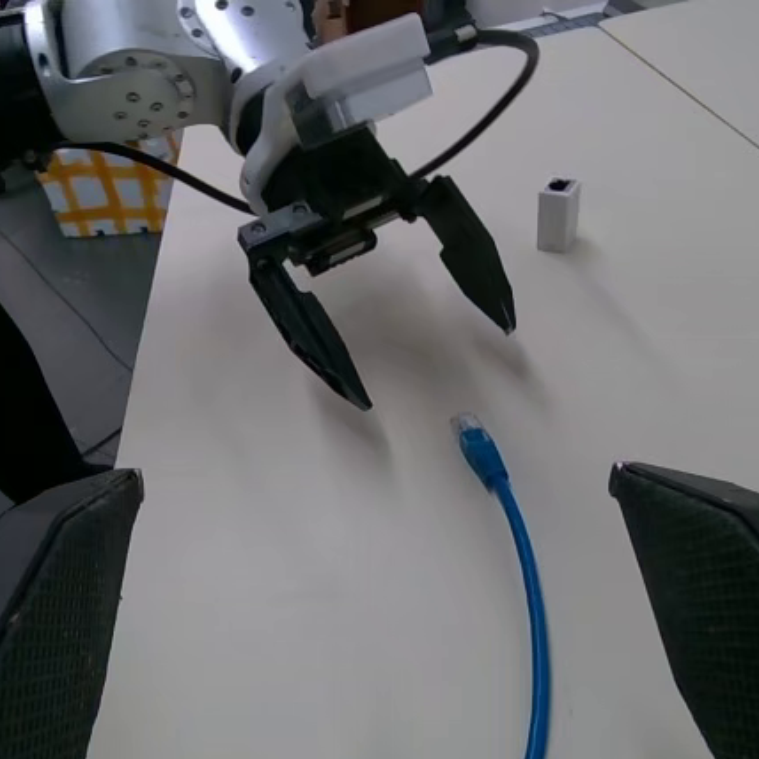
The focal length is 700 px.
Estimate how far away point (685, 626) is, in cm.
8.5
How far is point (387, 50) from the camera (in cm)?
21.6
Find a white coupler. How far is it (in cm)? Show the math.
Pixel: (561, 213)
Opposite edges: (554, 252), (560, 178)
Apparent span = sqrt((560 - 554)**2 + (252 - 178)**2) = 74 px
Physical span ~ 3.9 cm
Distance from the camera = focal length * physical span / apparent span = 700 * 3.9 / 74 = 36.9 cm
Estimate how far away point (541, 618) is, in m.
0.23
